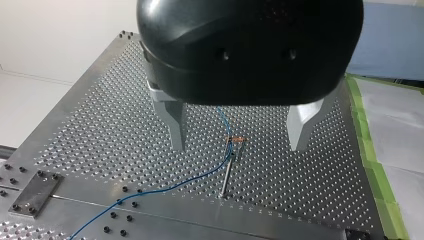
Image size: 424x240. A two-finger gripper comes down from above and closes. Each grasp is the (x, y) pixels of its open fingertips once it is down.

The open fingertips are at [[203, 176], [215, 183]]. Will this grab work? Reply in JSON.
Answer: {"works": false, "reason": "misses"}

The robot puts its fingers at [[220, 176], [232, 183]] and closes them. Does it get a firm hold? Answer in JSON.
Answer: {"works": true}

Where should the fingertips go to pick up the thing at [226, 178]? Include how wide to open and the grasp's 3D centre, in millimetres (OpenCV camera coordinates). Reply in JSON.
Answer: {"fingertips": [[219, 178], [233, 181]], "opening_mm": 30, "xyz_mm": [23, 105, 629]}

